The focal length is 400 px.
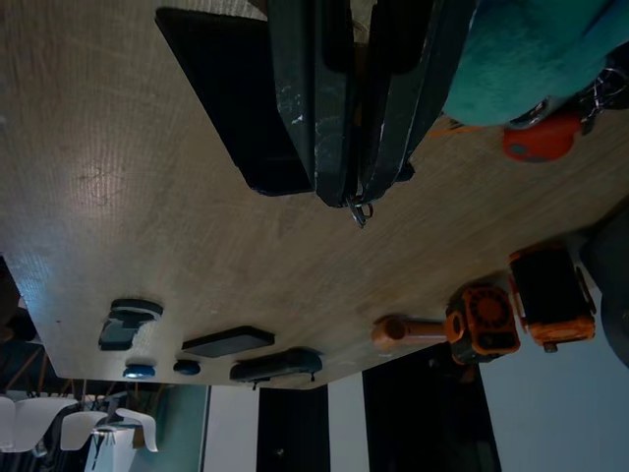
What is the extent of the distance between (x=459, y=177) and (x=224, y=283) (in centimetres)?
29.0

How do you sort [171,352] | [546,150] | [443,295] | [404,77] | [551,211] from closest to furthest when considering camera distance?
[404,77] → [546,150] → [551,211] → [443,295] → [171,352]

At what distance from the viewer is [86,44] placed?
20.4 cm

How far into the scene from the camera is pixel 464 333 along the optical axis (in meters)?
0.48

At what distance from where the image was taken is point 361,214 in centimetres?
11.6

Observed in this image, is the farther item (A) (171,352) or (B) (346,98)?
(A) (171,352)

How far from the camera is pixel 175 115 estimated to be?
24.7 centimetres

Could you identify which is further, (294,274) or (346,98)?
(294,274)

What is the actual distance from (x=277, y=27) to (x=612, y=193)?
1.194 feet

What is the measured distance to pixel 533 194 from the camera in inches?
12.77

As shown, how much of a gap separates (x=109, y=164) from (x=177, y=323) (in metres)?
0.35

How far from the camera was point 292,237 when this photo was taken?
0.38 metres

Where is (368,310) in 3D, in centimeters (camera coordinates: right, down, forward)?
(7.5, 11.0, 55.5)

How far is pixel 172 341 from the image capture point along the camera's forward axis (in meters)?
0.66

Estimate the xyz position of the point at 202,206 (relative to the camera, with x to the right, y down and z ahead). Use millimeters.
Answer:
(-92, -20, 329)

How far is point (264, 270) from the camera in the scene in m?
0.44

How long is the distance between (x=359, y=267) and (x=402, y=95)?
374 mm
